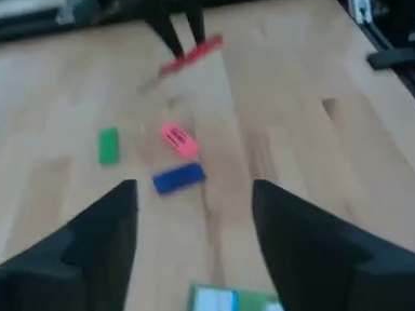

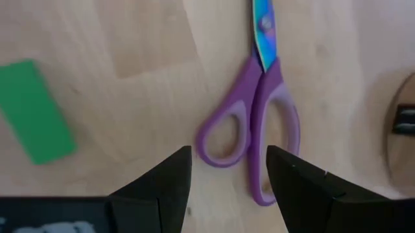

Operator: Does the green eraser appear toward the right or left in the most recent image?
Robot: left
